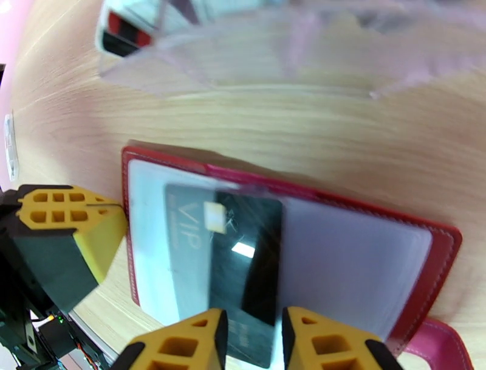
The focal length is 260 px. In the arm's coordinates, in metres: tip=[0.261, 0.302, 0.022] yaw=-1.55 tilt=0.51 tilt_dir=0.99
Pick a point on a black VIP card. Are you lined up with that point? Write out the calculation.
Black VIP card: pixel (237, 227)
Spot straight below the gripper: (265, 307)
Gap right in the picture ≈ -0.011 m
Gap up in the picture ≈ 0.033 m
Picture right, in the arm's axes = (cos(yaw), sin(yaw)) = (cos(-1.55), sin(-1.55)) = (0.021, -1.000)
Picture up, in the arm's axes = (-sin(yaw), cos(yaw)) = (1.000, 0.021)
Move = gap right × picture right + gap up × picture up = -0.011 × (0.021, -1.000) + 0.033 × (1.000, 0.021) = (0.033, 0.012) m
Goal = tip + move = (0.261, 0.302) + (0.033, 0.012) = (0.294, 0.314) m
Length of the move = √(0.033² + 0.012²) = 0.035 m
Lined up (within 0.02 m)? 0.035 ≥ 0.02, so no
